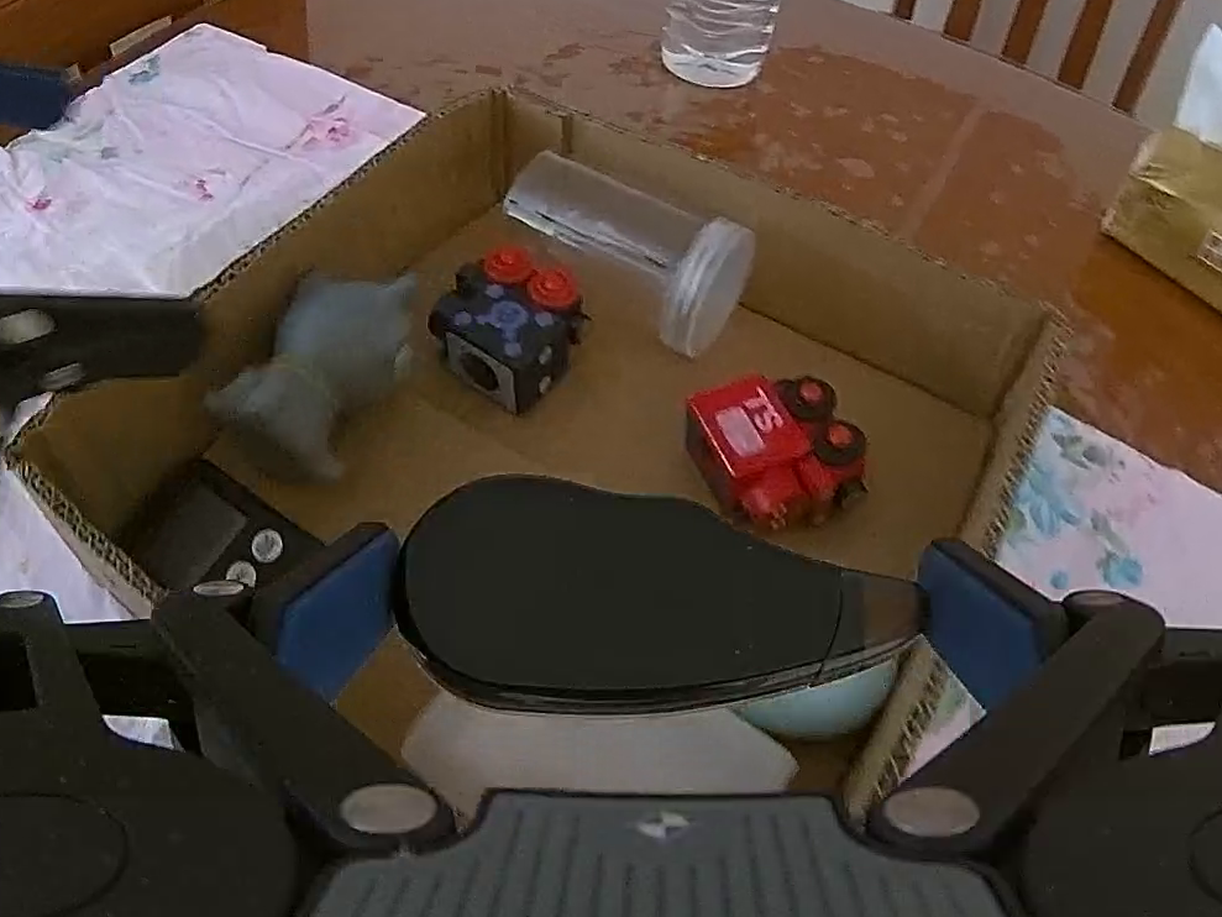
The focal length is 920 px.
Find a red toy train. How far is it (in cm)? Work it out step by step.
Pixel: (771, 450)
Edge pixels: (736, 380), (823, 520)
Span in pixels = √((823 − 736)² + (520 − 380)²) = 165 px
True span ≈ 5.4 cm
Distance from the camera = focal length × true span / span in pixels = 920 × 5.4 / 165 = 30.1 cm
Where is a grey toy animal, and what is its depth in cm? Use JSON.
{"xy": [346, 333], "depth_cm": 28.6}
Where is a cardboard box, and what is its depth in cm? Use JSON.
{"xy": [937, 360], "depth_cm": 34.2}
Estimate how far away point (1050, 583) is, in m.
0.308
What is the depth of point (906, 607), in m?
0.130
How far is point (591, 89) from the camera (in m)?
0.500
